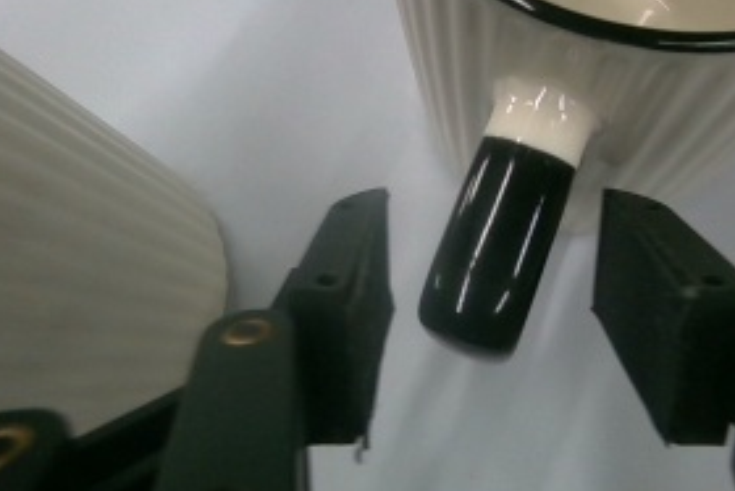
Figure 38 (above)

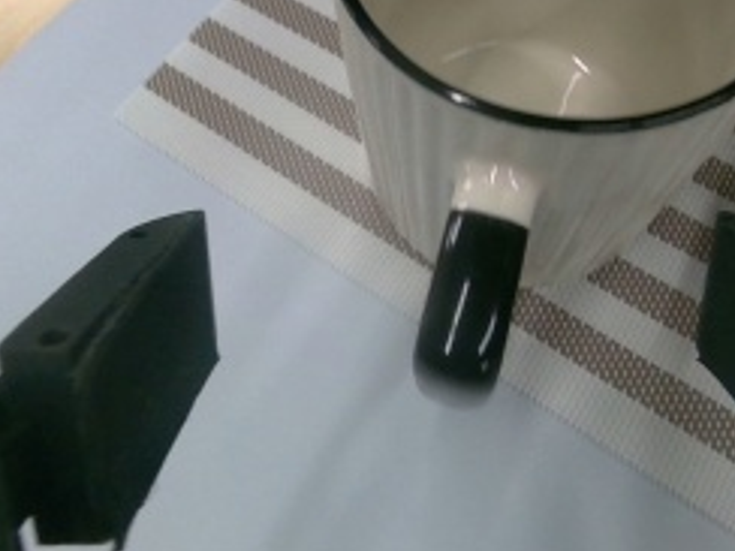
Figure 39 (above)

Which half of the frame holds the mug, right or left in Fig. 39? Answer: right
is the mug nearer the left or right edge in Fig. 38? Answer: right
